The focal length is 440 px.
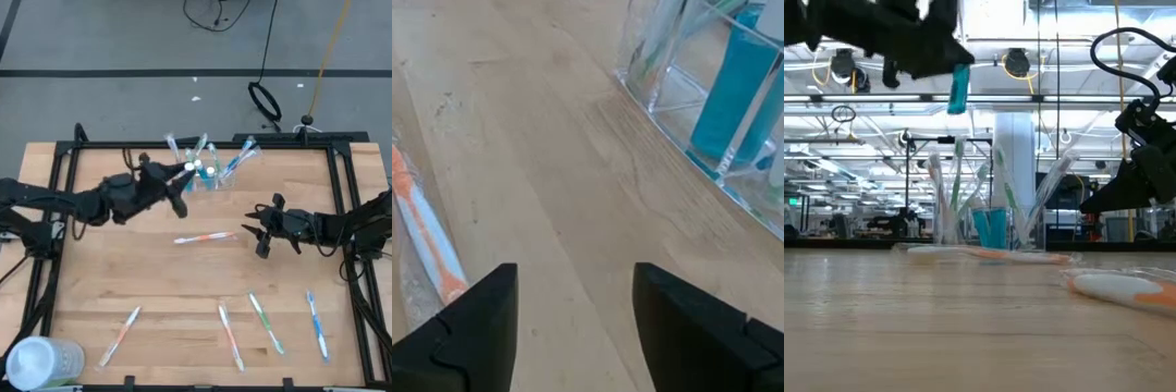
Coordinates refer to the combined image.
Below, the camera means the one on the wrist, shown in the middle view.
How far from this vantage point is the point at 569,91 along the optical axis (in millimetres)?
299

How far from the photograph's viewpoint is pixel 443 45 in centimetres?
31.8

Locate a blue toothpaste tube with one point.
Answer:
(732, 83)

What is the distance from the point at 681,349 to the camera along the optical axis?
0.081 metres

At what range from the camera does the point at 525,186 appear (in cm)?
22.4

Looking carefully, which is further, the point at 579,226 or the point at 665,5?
the point at 665,5

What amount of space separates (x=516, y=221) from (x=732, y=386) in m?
0.150

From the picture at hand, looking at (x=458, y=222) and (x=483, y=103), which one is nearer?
(x=458, y=222)

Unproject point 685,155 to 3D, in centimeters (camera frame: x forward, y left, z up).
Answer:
(26.9, -5.7, 2.4)

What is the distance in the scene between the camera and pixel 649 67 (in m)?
0.308

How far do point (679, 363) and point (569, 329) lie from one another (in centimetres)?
9.3

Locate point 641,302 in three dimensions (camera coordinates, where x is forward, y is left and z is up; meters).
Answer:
(0.101, -0.012, -0.025)

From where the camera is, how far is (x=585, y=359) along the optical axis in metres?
0.162

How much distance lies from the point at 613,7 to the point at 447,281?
34.4 centimetres

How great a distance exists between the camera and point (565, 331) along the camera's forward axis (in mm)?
168

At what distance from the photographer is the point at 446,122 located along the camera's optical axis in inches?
9.85

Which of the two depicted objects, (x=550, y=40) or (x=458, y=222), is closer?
(x=458, y=222)

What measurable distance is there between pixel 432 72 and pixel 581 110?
105 mm
